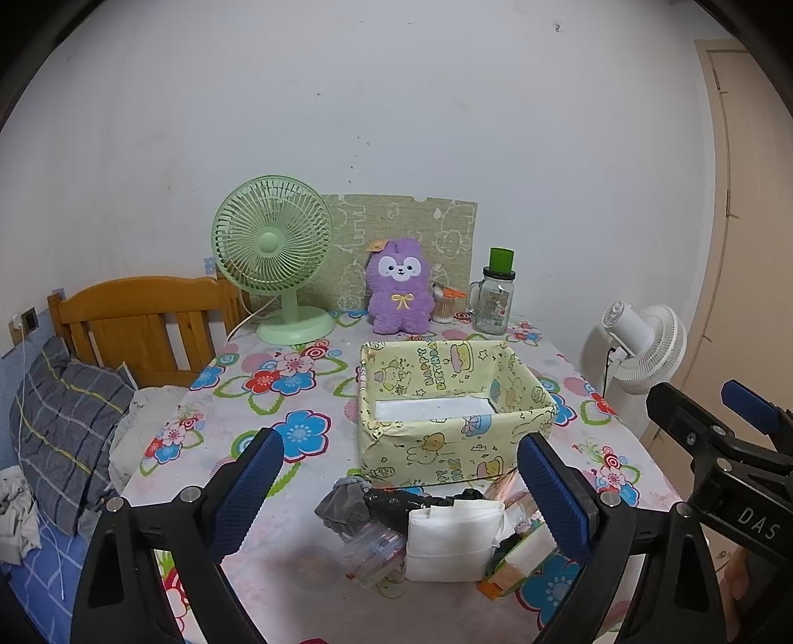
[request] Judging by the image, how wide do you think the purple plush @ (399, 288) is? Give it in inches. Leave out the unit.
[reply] 5.0
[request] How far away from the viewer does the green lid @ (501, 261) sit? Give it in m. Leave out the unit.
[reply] 0.591
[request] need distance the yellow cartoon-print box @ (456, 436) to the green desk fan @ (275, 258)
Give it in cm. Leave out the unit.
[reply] 39.3
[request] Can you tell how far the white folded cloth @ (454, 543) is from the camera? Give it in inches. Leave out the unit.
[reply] 7.1
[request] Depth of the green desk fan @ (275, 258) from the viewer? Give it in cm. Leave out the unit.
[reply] 45.8
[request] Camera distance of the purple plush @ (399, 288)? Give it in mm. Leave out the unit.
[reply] 614
